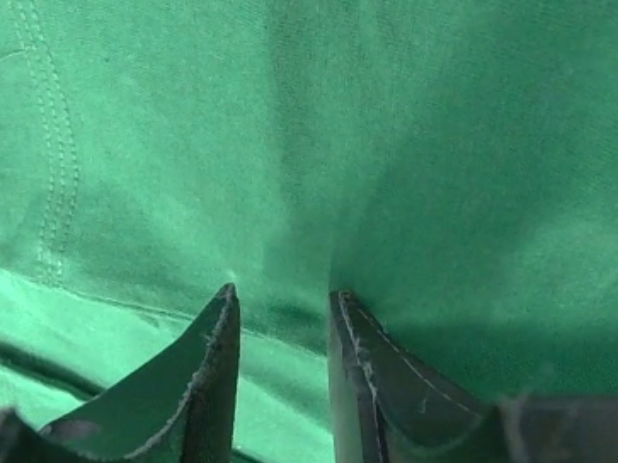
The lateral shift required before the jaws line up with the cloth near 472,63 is 3 cm right.
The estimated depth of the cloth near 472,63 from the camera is 10 cm.
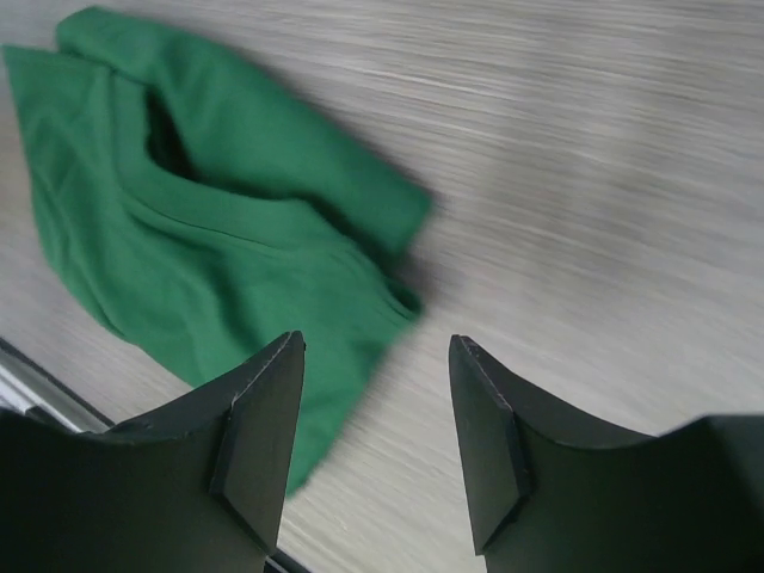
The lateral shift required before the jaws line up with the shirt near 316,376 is 3 cm left.
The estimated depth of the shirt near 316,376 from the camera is 24 cm.
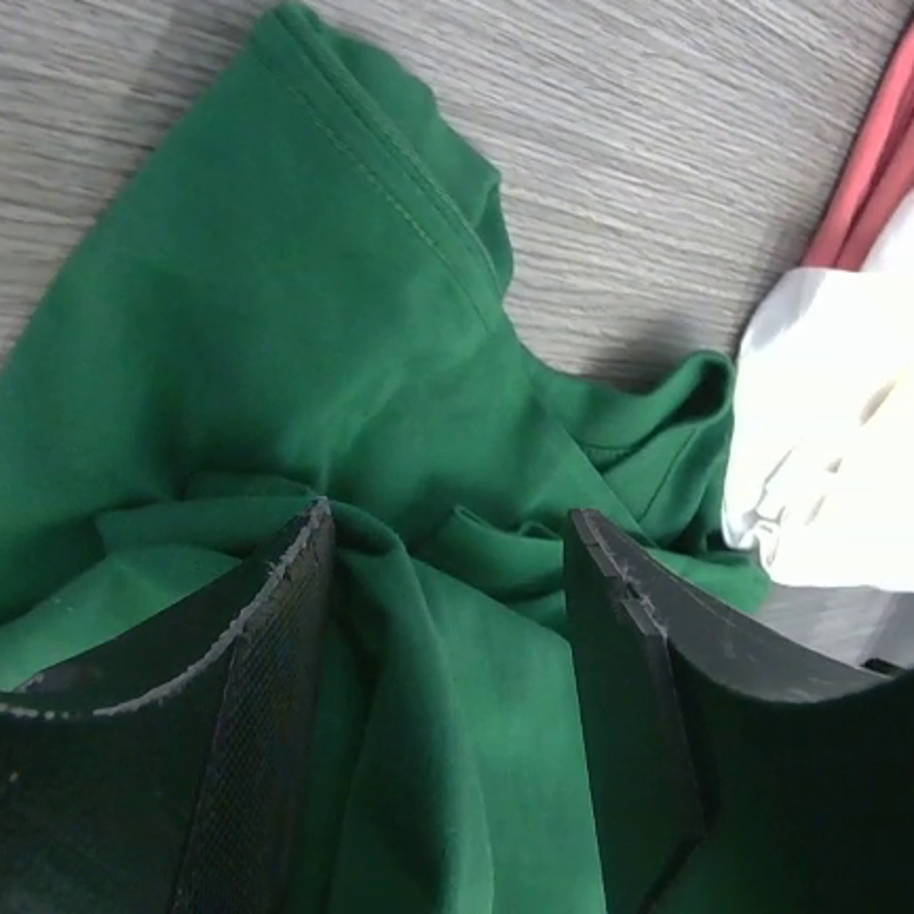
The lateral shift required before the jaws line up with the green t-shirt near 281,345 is 4 cm left.
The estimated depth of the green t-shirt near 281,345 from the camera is 17 cm.
